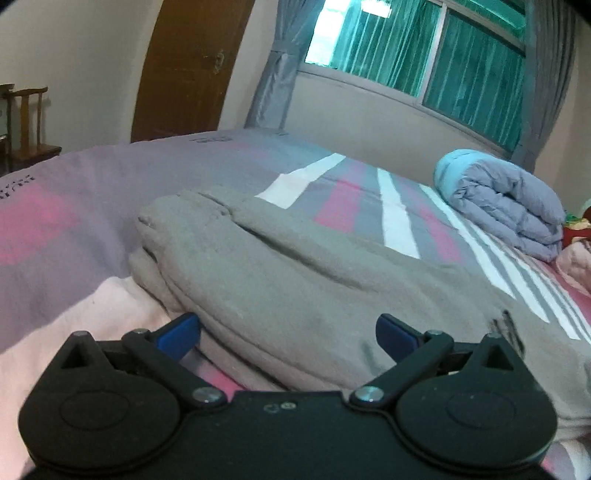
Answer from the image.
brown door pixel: column 188, row 70
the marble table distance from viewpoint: Not in view
